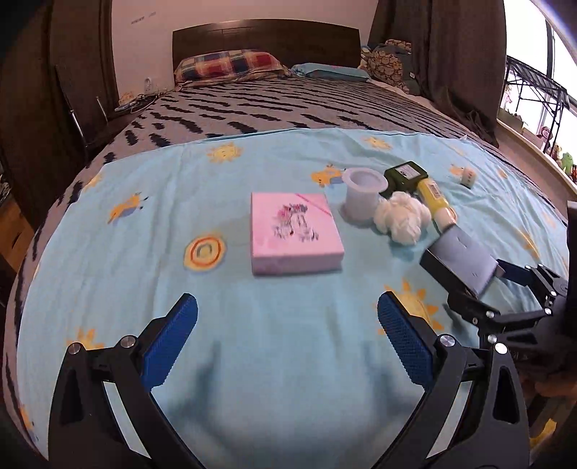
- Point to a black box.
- (458,265)
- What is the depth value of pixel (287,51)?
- 126.0 centimetres
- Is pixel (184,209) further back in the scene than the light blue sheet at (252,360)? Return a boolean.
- true
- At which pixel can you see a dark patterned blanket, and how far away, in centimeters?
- (270,104), 61.1 centimetres
